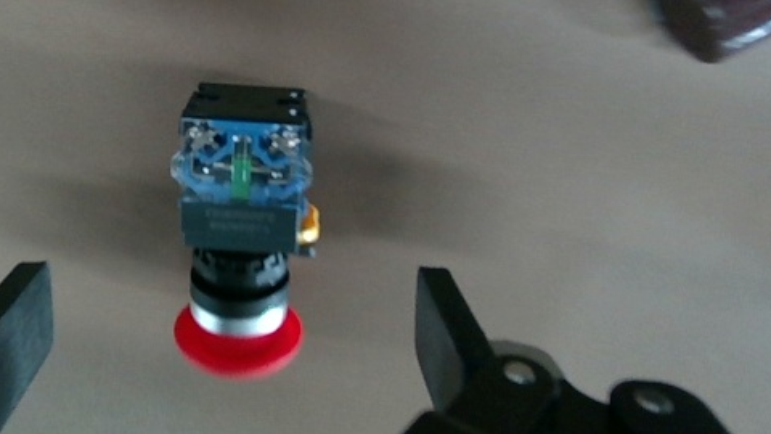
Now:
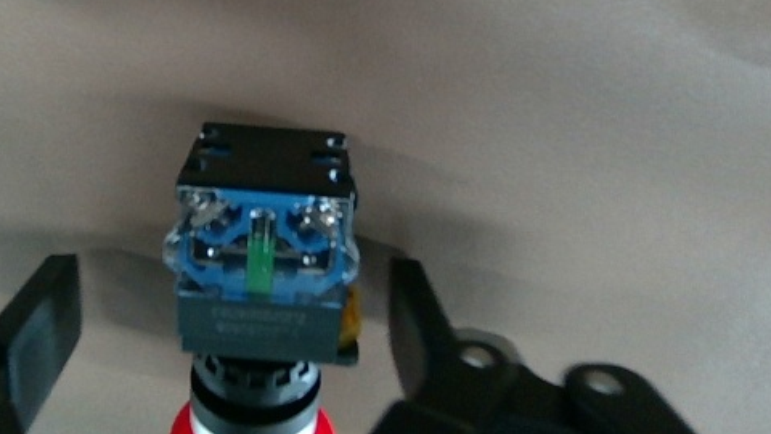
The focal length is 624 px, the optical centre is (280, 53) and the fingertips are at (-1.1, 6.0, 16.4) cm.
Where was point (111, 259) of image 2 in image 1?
[126, 196]
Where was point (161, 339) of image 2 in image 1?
[164, 262]
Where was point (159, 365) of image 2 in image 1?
[164, 280]
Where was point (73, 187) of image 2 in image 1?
[97, 135]
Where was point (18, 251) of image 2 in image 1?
[51, 189]
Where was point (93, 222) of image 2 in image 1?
[114, 162]
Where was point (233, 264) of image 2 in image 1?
[221, 177]
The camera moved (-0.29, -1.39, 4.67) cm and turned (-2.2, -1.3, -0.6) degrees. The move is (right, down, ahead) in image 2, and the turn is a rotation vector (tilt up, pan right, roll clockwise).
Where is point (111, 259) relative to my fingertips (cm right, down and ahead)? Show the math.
In image 1: (126, 196)
Lens distortion: small
Corrected for the turn = (126, 196) rotated by (2.2, 1.3, 0.6) degrees = (141, 169)
Shift in y = 169 - 259 = -90 px
Pixels from centre = 169 - 53 = 116 px
Depth = (focal length · move down - pixels from centre · move ahead) / shift = (624 · (-1.39) - 116 · 4.67) / (-90) = (-867.36 - 541.72) / (-90) = -1409.08 / (-90) = 15.7 cm
Right of the camera = (x - centre x) · depth / focal length = (111 - 280) · 15.7 / 624 = -4.3 cm
Down from the camera = (y - centre y) · depth / focal length = (259 - 53) · 15.7 / 624 = 5.2 cm
Offset = (right, down, depth) - fingertips = (-4.3, 5.2, 15.7) - (-1.1, 6.0, 16.4) = (-3.2, -0.8, -0.7) cm
Between the fingers? maybe
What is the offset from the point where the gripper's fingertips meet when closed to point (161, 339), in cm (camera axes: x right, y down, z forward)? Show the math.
In image 1: (164, 262)
Lens distortion: small
Corrected for the turn = (164, 262) rotated by (2.2, 1.3, 0.6) degrees = (178, 234)
Shift in y = 234 - 339 = -105 px
Pixels from centre = 234 - 53 = 181 px
Depth = (focal length · move down - pixels from centre · move ahead) / shift = (624 · (-1.39) - 181 · 4.67) / (-105) = (-867.36 - 845.27) / (-105) = -1712.63 / (-105) = 16.3 cm
Right of the camera = (x - centre x) · depth / focal length = (161 - 280) · 16.3 / 624 = -3.1 cm
Down from the camera = (y - centre y) · depth / focal length = (339 - 53) · 16.3 / 624 = 7.5 cm
Offset = (right, down, depth) - fingertips = (-3.1, 7.5, 16.3) - (-1.1, 6.0, 16.4) = (-2.0, 1.5, -0.1) cm
Between the fingers? maybe
